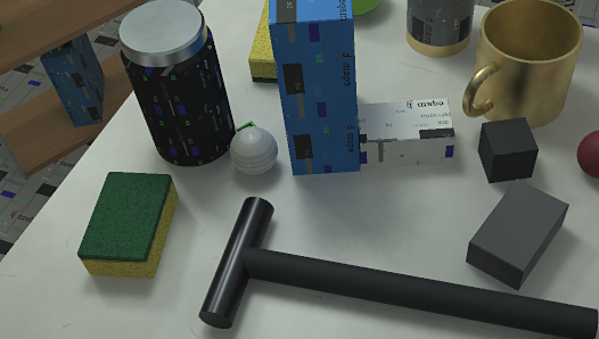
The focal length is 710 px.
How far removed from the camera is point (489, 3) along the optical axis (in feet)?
6.253

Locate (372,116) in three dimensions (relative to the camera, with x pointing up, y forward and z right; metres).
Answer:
(0.047, 0.626, 0.066)

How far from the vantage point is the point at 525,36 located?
671 millimetres

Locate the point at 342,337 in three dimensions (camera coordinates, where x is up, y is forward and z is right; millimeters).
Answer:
(-128, 533, 33)

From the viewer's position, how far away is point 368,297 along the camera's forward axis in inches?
21.11

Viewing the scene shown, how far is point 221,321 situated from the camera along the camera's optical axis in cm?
53.7

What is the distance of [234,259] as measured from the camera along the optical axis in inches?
21.89

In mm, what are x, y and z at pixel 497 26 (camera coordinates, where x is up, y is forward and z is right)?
(134, 656, 186)

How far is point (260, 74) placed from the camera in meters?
0.709

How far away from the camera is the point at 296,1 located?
0.519 metres

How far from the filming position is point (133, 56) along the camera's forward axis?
0.559 metres

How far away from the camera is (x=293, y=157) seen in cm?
61.8
